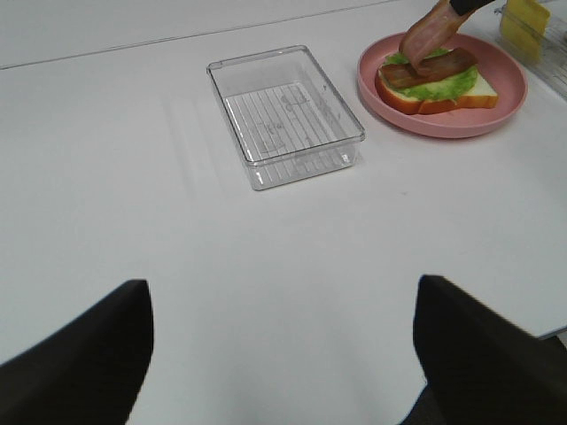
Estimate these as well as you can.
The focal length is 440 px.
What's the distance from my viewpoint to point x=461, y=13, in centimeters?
I'd say 48.6 cm.
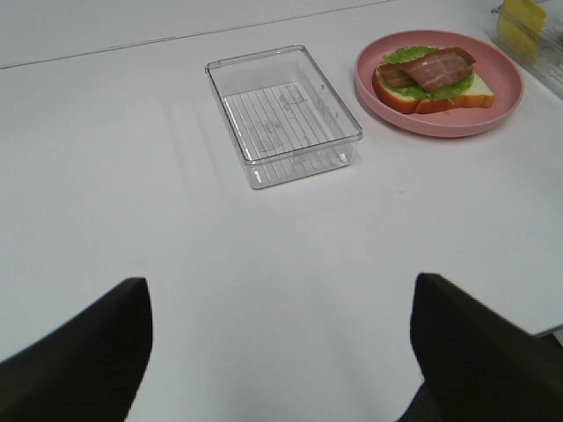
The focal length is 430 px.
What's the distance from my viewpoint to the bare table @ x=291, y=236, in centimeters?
I'd say 43.5 cm.
